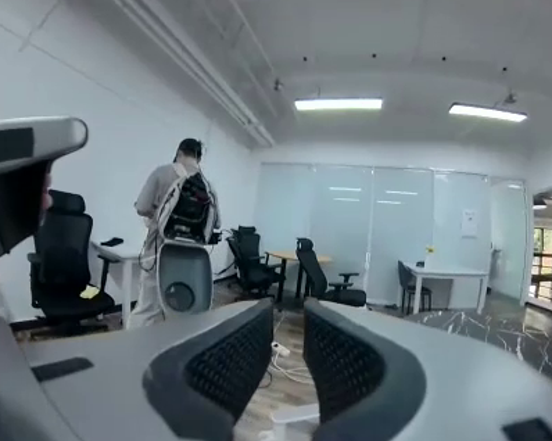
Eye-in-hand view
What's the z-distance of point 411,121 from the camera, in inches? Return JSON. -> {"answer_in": 126.6}
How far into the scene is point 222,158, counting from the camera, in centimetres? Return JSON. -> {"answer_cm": 335.0}
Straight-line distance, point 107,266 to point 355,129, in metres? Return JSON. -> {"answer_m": 4.134}
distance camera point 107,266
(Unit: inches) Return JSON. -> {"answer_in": 55.0}
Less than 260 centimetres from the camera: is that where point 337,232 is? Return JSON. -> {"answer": false}
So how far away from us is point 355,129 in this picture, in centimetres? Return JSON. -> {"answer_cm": 357.5}
